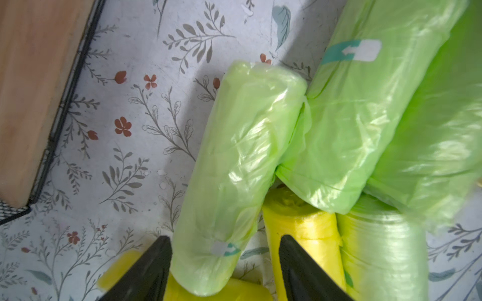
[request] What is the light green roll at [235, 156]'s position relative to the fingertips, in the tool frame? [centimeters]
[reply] 0.3 cm to the right, 4.2 cm up and 2.0 cm forward
